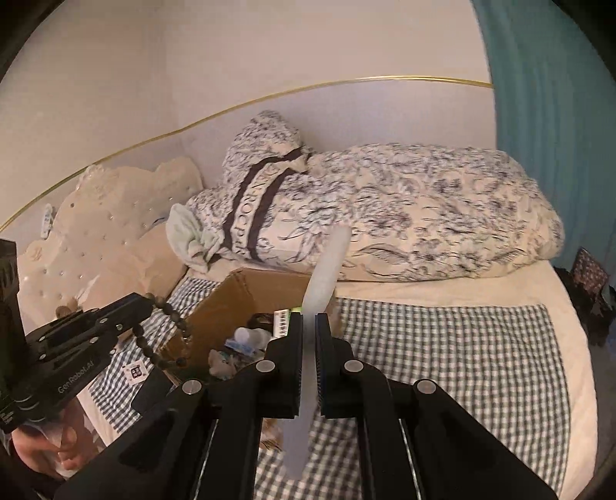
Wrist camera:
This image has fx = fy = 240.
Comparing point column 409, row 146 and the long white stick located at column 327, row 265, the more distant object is point column 409, row 146.
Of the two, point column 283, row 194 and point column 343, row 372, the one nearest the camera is point column 343, row 372.
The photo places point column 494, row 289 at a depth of 46.5 centimeters.
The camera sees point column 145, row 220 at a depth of 124.0 centimeters.
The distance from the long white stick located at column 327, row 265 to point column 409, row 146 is 80.2 centimeters.
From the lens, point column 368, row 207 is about 58.7 centimeters away.
